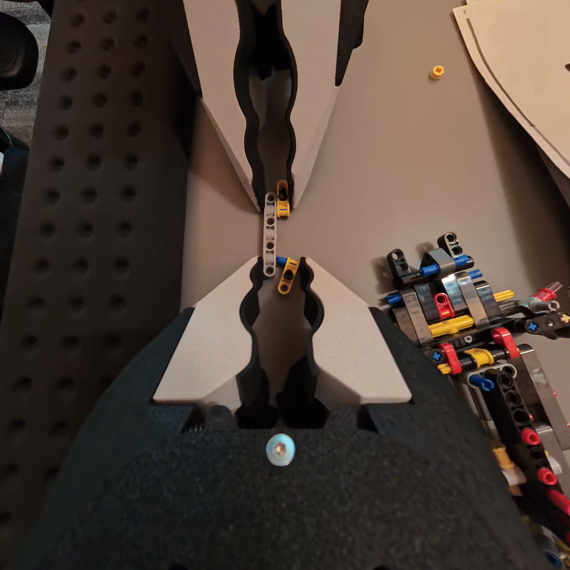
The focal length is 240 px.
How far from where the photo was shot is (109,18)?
0.528ft

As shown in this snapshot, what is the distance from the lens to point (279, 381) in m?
0.14

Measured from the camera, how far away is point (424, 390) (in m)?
0.07

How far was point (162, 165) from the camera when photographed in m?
0.15

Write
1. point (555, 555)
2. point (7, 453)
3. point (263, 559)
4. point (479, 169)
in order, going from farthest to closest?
point (479, 169) → point (7, 453) → point (555, 555) → point (263, 559)

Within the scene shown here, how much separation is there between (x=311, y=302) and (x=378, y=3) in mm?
243

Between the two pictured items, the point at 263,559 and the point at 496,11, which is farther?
the point at 496,11

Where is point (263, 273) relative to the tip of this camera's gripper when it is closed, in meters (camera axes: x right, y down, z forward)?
(-0.013, 0.008, 0.001)

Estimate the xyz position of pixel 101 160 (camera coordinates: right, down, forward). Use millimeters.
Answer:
(-112, -76, 146)

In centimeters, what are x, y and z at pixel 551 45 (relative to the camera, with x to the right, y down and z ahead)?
(19.0, -17.0, 17.0)

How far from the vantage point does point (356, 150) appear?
165 mm

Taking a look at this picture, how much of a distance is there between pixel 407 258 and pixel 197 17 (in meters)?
0.16

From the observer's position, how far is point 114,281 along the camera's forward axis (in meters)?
0.14

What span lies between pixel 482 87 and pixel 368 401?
23.3 cm

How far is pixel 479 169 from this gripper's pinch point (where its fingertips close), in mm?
145

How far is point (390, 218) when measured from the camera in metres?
0.16

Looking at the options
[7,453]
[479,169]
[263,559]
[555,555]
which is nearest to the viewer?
[263,559]

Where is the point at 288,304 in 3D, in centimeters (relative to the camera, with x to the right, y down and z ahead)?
(0.2, 1.2, 15.1)

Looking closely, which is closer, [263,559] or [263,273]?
[263,559]

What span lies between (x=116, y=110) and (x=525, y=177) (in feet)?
0.88

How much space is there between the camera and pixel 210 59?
111mm

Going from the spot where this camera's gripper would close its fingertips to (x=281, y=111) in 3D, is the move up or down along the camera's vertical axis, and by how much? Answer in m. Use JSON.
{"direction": "up", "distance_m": 0.109}

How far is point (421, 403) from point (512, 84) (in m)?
0.23

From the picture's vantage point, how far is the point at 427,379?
6.8 cm

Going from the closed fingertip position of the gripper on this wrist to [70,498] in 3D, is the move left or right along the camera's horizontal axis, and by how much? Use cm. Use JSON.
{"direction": "left", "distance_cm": 4.1}

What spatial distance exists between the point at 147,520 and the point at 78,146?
7.68 inches

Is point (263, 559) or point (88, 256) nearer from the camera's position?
point (263, 559)
